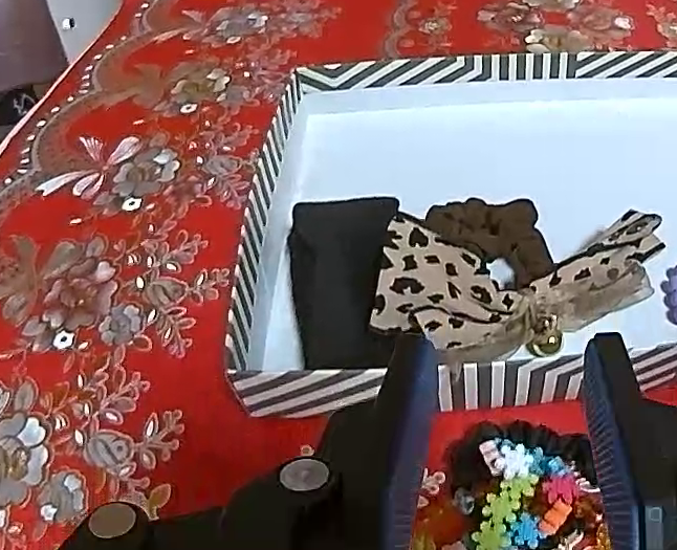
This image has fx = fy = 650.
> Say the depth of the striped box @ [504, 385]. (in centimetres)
Approx. 24.1 cm
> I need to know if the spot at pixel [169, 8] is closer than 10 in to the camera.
Nope
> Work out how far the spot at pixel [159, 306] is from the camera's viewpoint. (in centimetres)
Approx. 33.0 cm
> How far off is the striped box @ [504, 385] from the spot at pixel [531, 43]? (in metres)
Approx. 0.319 m
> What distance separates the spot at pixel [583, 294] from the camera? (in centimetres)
Approx. 26.8 cm
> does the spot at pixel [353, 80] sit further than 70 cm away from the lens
Nope
